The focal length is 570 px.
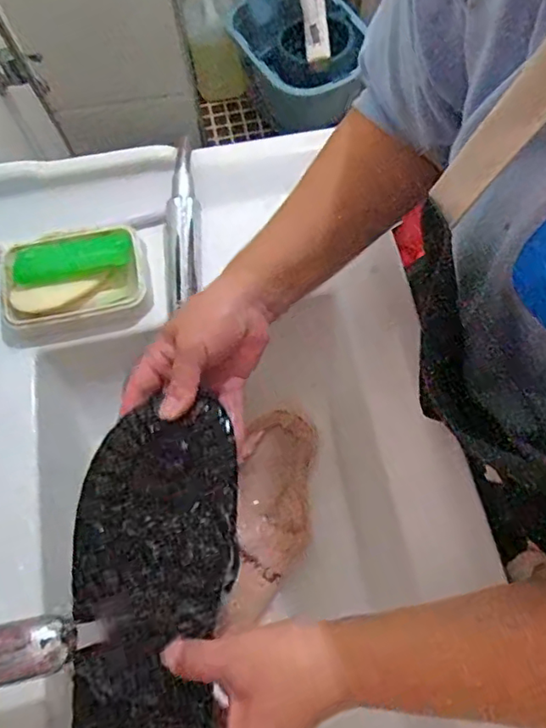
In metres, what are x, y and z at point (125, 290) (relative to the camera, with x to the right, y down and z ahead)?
(-0.132, -0.068, 0.519)

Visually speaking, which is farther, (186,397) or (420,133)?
(186,397)

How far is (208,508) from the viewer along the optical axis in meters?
0.421

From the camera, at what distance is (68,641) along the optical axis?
0.354m

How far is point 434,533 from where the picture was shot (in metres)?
0.427

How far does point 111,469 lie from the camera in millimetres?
410

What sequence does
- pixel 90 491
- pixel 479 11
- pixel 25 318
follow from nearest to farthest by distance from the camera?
pixel 479 11 → pixel 90 491 → pixel 25 318

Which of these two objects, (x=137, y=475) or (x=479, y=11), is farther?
(x=137, y=475)

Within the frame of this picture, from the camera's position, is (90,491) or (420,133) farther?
(90,491)

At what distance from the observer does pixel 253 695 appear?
0.353m

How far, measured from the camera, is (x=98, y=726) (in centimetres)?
37.4

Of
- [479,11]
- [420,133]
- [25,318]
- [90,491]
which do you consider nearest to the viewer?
[479,11]

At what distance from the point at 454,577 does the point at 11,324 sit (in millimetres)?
407

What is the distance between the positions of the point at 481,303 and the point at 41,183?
0.444 m

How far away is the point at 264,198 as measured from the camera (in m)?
0.575

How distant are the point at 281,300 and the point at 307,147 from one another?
0.218m

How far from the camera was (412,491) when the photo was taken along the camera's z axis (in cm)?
46.4

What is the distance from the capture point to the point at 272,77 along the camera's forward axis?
133.8cm

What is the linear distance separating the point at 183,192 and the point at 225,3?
51.24 inches

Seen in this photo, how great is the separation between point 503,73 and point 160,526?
1.133 feet

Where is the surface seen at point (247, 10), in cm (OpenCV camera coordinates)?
(-6.0, -83.0, 127.3)

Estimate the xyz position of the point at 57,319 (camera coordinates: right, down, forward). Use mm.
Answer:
(-188, -41, 512)

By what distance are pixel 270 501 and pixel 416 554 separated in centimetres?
15.6
